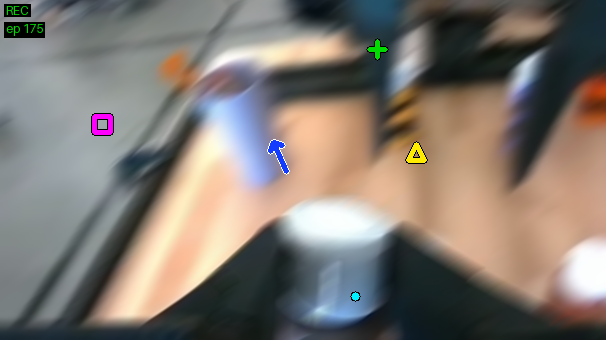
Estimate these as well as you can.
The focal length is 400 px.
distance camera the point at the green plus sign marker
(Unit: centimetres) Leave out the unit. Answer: 16.7
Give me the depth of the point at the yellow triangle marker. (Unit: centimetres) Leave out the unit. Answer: 45.7
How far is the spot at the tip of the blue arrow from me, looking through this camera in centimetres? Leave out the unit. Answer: 44.5
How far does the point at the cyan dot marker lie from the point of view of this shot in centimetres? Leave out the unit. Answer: 9.0
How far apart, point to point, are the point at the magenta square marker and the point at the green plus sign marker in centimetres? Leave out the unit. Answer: 256.7
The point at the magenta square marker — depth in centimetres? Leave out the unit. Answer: 239.2
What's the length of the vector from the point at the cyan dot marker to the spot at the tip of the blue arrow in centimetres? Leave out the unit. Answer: 36.3
